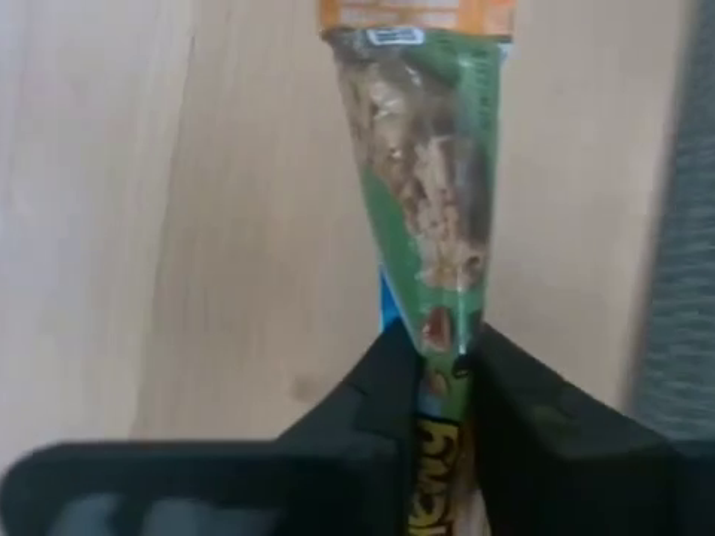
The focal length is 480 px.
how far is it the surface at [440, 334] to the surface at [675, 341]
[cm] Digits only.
9.4

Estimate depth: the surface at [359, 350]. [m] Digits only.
0.140

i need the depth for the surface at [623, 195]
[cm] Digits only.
13.3

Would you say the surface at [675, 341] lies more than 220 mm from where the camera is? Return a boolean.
false

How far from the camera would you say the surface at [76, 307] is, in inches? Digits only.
5.7

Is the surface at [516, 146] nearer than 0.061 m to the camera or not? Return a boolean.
false

